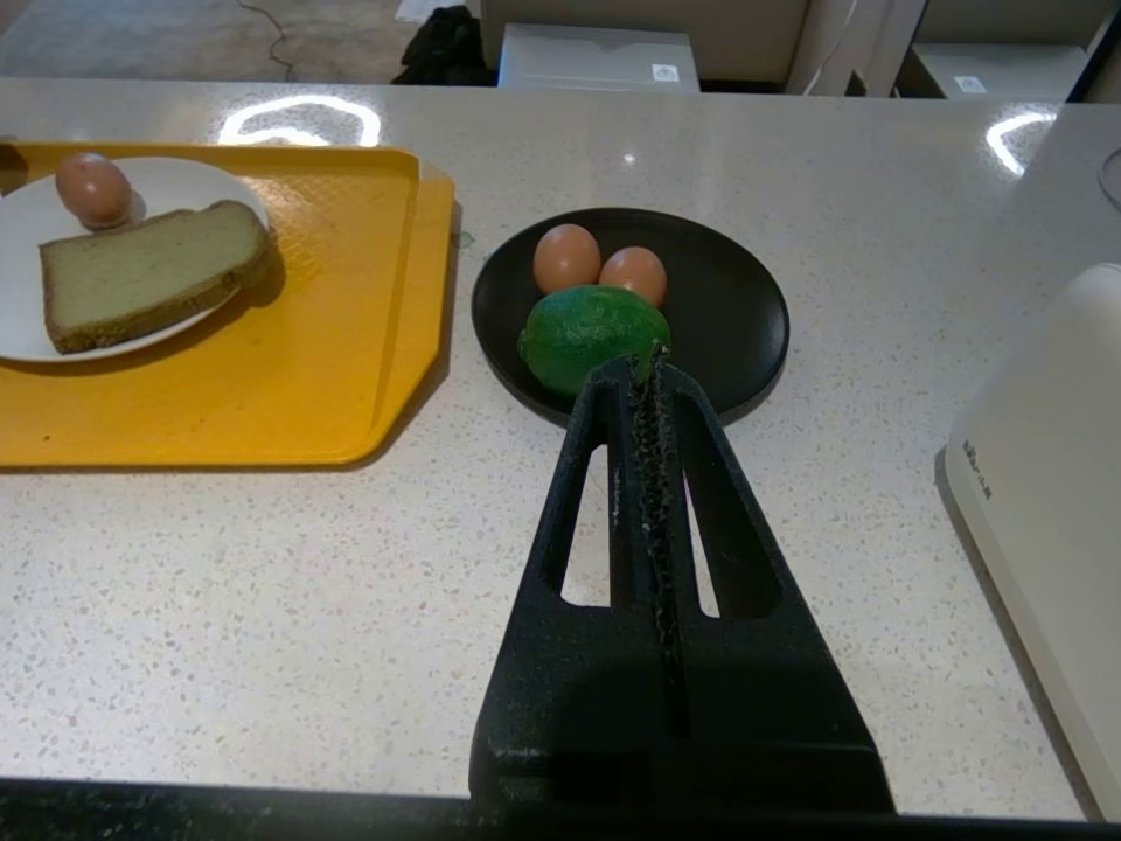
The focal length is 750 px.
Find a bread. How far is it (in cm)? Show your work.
Position in the image: (139, 276)
Edges: (44, 302), (271, 246)
Span in the image = sqrt((271 - 44)^2 + (302 - 246)^2) = 234 px
Physical span ≈ 13.5 cm
Depth = focal length * physical span / span in the image = 750 * 13.5 / 234 = 43.3 cm
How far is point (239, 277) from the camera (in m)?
0.46
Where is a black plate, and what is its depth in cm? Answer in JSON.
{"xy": [726, 313], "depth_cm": 49.3}
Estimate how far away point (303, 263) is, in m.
0.52
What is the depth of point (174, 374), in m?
0.45
